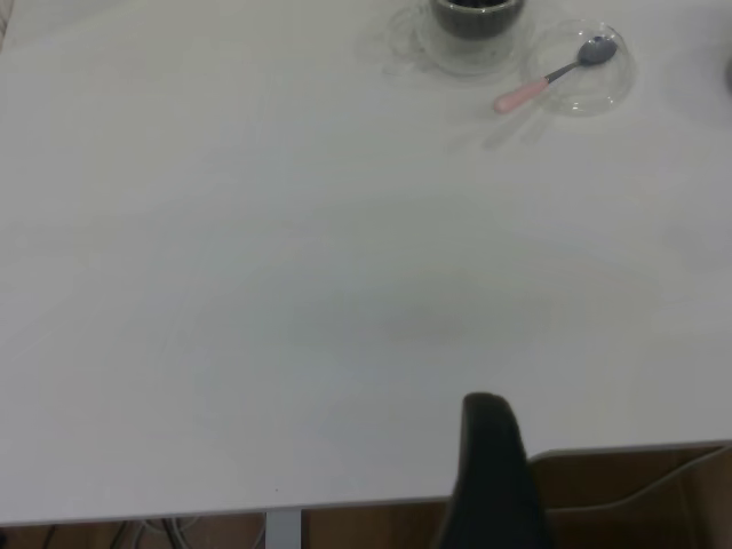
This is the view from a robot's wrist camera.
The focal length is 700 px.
**Less than 26 cm between the lens and the spoon seen at (549, 81)? (yes/no)**
No

**Can you tell me which is farther away, the spot at (351, 531) or the spot at (286, 476)? Answer in a sentence.**
It would be the spot at (351, 531).

**i need the depth for the spot at (195, 351)
(in cm) Tell me briefly.**
Approximately 50.4 cm.

**Estimate how far the spoon seen at (549, 81) lies from the spot at (351, 531) in the physical scene. (in cm) Tell me briefly.**
Close to 86.8 cm.

